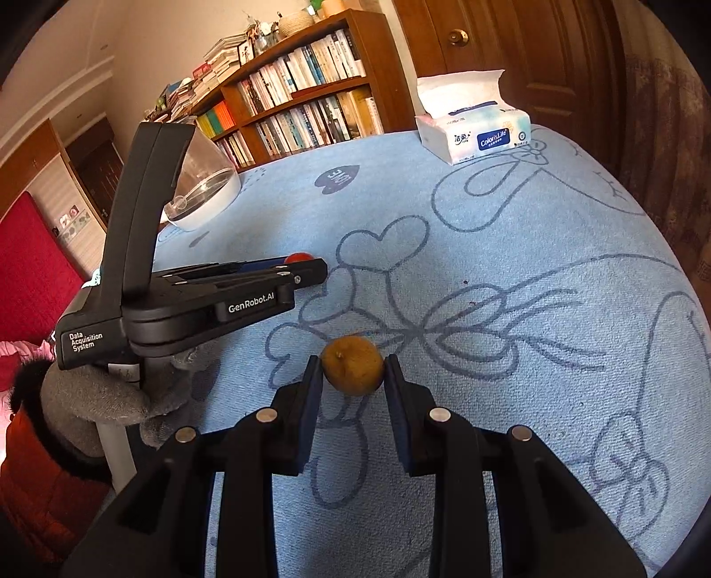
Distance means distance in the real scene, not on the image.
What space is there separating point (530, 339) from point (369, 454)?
105 mm

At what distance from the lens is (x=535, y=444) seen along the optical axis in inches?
2.26

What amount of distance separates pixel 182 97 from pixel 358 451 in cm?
195.7

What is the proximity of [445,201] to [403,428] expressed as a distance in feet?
0.68

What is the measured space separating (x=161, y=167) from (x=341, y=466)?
0.16 meters

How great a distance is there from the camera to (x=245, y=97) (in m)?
1.05

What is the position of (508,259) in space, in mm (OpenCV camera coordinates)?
(106, -23, 166)

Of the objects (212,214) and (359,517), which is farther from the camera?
(212,214)

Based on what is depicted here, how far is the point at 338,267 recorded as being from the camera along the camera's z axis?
0.21 m

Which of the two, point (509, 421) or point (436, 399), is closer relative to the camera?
point (509, 421)

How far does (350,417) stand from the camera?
134mm

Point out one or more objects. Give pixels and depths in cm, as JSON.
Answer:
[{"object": "brownish-yellow round fruit", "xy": [353, 364], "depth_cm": 11.1}, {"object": "tissue pack", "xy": [473, 131], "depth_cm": 24.5}]

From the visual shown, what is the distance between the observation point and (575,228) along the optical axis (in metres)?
0.16

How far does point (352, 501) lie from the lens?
10.3 cm

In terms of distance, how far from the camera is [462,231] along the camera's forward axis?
19.6 cm

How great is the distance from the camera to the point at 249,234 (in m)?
0.30

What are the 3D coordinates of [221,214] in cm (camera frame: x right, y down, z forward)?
(-21.0, -12.4, 38.5)

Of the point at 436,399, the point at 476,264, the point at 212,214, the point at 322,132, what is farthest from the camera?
the point at 322,132
